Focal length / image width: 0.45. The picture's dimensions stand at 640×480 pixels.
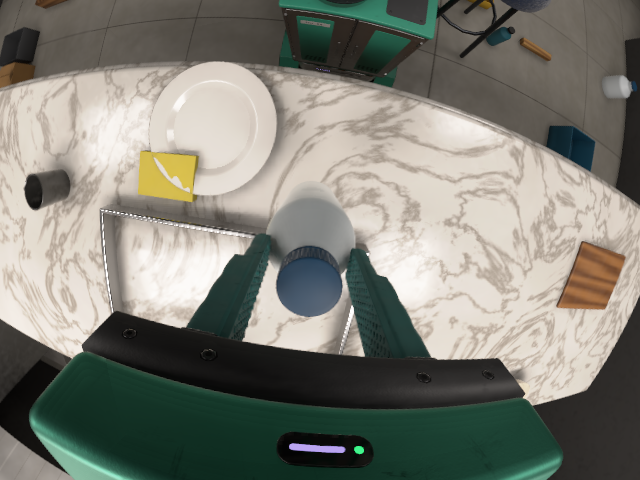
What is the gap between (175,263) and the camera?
0.579m

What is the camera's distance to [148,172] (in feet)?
1.620

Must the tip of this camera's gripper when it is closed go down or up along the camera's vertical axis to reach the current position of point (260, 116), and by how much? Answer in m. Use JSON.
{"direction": "up", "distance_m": 0.235}

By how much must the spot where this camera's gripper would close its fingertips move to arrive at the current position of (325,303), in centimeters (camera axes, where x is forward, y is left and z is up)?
(-6.3, -1.1, -2.1)

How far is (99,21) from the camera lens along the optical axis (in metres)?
1.043

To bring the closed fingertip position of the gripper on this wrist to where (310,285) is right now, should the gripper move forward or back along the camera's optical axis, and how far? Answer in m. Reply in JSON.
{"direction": "back", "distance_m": 0.066}

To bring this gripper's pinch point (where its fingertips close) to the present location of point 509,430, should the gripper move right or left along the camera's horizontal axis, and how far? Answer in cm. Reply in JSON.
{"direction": "right", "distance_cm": 5.6}

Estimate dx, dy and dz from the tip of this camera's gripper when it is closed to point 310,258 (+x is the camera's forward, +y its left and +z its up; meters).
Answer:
(-0.069, -0.003, 0.003)

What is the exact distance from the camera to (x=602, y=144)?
4.500ft

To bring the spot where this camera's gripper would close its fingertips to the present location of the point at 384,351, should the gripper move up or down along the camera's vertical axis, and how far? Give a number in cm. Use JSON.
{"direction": "down", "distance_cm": 3.1}

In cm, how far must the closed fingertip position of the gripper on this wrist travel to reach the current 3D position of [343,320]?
44.8

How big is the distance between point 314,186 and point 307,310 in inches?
7.10

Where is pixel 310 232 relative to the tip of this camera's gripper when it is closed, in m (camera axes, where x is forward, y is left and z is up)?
(-0.030, -0.002, 0.017)

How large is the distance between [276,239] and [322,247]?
0.039 meters

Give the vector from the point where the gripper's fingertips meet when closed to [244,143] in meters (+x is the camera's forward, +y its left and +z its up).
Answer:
(0.294, 0.133, 0.191)

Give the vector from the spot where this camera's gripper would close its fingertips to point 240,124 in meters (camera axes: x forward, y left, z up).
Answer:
(0.284, 0.140, 0.227)

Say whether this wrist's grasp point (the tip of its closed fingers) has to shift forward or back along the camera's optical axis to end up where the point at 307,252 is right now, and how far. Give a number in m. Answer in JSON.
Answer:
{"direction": "back", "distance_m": 0.063}

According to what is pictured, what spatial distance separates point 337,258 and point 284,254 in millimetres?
33

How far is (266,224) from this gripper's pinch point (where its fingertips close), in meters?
0.367

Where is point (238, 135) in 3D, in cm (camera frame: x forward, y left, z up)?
(49.7, 15.2, 19.5)
